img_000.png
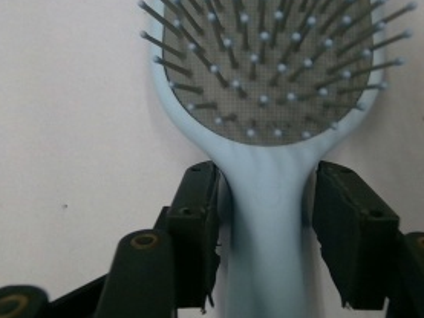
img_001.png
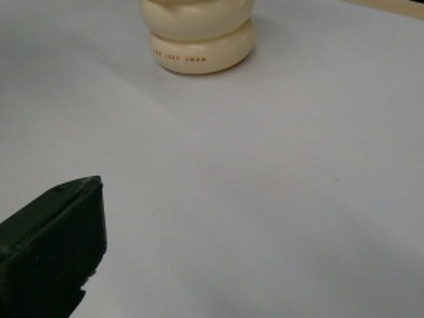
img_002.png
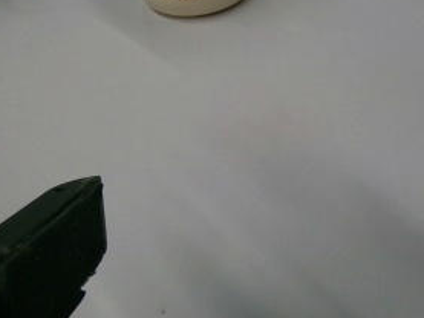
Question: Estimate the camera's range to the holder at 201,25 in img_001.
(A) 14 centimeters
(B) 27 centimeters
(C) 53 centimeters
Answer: B

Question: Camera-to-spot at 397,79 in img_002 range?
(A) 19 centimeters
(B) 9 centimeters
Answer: A

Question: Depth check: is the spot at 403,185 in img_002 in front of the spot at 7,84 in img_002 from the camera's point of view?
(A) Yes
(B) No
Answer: A

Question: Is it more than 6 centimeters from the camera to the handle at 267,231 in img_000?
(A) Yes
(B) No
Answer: A

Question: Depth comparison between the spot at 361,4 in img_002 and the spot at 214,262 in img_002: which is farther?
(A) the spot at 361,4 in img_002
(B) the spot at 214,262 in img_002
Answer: A

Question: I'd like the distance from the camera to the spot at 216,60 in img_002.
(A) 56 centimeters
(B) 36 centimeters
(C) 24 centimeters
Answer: C

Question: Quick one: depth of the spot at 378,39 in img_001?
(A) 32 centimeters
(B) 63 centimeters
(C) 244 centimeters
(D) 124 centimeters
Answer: A

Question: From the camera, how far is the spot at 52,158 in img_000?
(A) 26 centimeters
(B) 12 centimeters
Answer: B

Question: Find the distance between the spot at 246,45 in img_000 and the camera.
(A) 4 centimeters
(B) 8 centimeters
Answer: B

